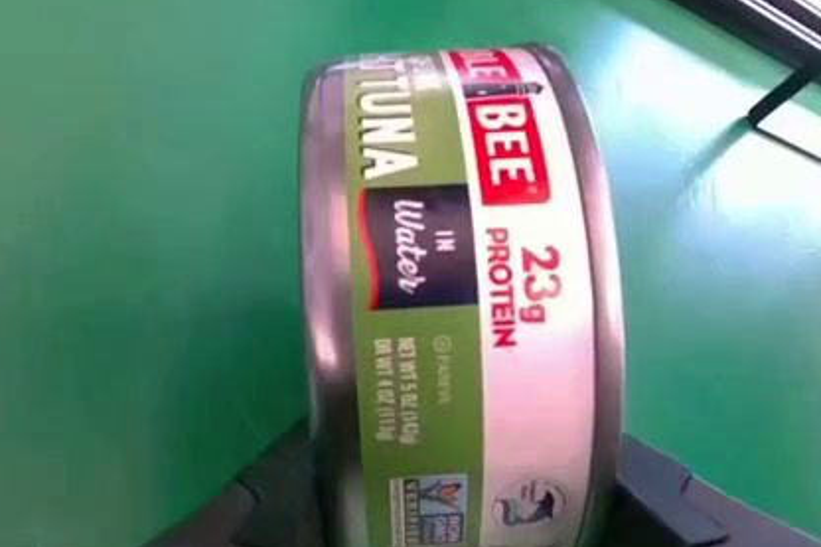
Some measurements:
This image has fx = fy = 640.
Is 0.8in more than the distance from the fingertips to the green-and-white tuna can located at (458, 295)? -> no
